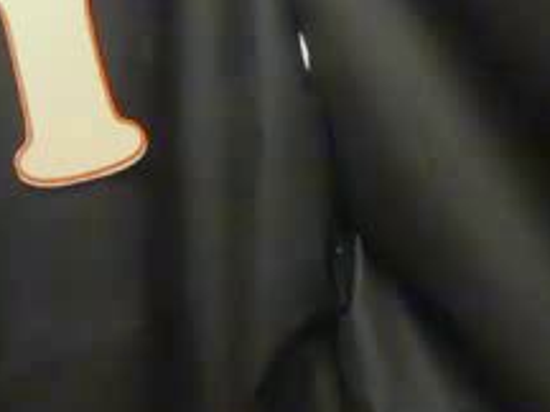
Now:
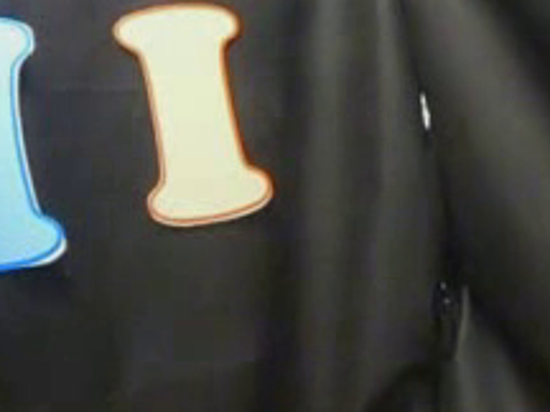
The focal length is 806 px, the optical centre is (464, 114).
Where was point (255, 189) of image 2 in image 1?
[129, 144]
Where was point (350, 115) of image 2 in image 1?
[226, 61]
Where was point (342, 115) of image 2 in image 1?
[218, 61]
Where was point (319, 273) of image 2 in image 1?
[204, 231]
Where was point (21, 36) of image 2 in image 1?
out of view
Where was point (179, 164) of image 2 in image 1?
[46, 121]
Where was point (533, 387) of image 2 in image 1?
[436, 340]
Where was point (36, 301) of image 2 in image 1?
out of view
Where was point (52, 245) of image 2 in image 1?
out of view
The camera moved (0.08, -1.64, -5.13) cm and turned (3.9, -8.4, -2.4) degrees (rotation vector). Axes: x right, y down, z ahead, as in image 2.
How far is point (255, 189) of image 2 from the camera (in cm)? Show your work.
Match in image 1: (129, 144)
Lens distortion: too large to triangulate
Estimated depth: about 99.9 cm
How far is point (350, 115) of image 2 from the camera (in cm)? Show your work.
Match in image 1: (226, 61)
Lens distortion: too large to triangulate
Estimated depth: about 110.6 cm
